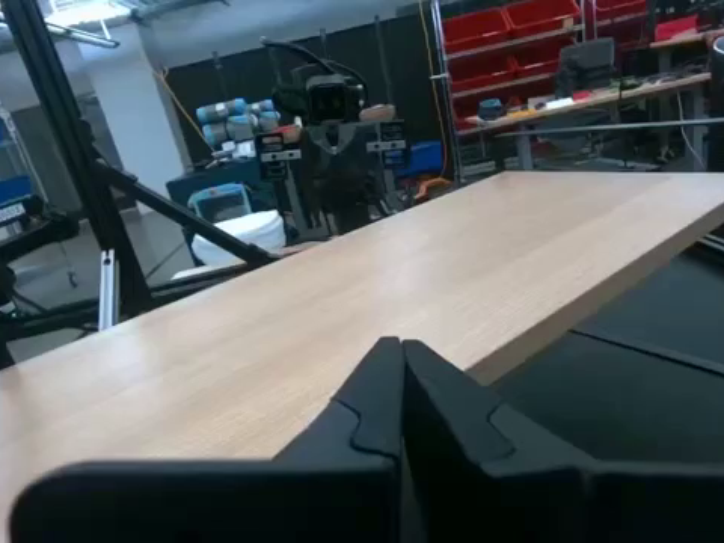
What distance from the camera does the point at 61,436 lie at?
0.604ft

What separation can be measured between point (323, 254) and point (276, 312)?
0.305 ft

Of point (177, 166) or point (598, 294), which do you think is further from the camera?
point (177, 166)

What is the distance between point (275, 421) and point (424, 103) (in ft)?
13.830

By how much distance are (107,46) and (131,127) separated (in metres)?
0.622

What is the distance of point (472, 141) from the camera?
431.8cm

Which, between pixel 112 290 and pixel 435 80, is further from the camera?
pixel 435 80

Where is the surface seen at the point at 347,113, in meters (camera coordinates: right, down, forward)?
(-0.017, -0.187, 0.580)

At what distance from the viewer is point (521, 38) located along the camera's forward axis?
11.247ft

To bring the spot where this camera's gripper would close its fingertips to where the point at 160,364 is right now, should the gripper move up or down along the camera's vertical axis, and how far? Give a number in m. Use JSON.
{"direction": "down", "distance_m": 0.023}

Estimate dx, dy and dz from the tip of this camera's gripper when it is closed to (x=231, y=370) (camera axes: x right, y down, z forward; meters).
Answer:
(-0.063, 0.022, 0.091)

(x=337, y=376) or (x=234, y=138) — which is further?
(x=234, y=138)

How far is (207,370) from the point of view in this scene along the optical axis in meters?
0.207

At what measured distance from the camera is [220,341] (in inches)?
9.08

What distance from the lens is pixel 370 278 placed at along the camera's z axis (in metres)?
0.268

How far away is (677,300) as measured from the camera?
460 mm

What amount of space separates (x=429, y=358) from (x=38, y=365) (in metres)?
0.245

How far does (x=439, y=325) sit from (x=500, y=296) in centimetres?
3.5

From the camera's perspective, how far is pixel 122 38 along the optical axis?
3.819 meters

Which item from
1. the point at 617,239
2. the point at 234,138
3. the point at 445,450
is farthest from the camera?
the point at 234,138

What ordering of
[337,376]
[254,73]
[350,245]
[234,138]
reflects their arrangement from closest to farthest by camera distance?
1. [337,376]
2. [350,245]
3. [234,138]
4. [254,73]

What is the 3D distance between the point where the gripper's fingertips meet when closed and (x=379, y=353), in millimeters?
14

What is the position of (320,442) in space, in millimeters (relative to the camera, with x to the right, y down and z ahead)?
(-5, 22, 61)

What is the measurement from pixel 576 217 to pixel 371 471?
294mm

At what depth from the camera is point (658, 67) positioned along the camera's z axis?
10.609 ft

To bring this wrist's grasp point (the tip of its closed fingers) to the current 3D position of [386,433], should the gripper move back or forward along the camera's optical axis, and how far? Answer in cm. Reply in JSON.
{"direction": "back", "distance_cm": 4.5}

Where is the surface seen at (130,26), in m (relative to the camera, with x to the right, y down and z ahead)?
(-1.827, -1.931, 3.806)
